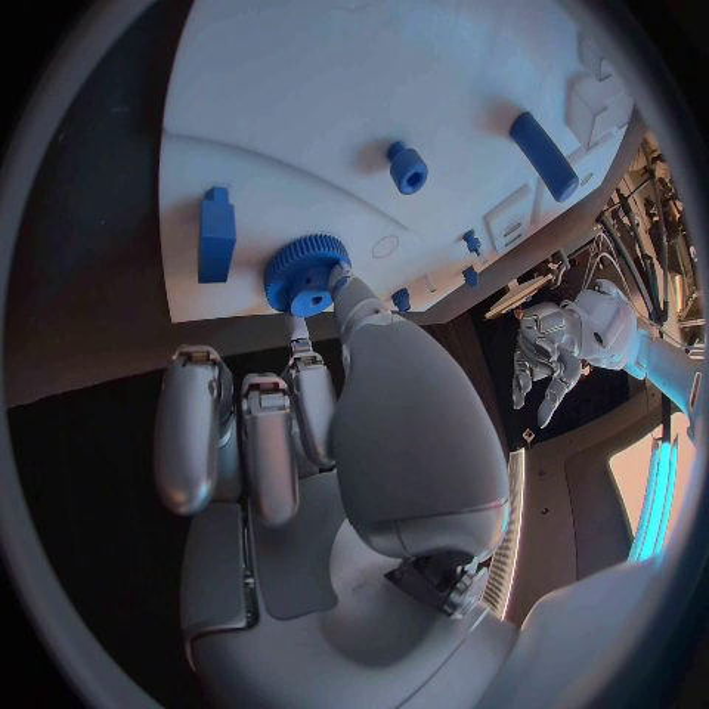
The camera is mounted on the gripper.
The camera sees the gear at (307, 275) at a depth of 4.3 inches.
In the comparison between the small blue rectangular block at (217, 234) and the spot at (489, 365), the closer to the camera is the small blue rectangular block at (217, 234).
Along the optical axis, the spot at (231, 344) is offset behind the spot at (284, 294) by 2.7 inches.
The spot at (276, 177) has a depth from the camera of 2.6 inches.
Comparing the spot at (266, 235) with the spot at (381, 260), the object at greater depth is the spot at (381, 260).
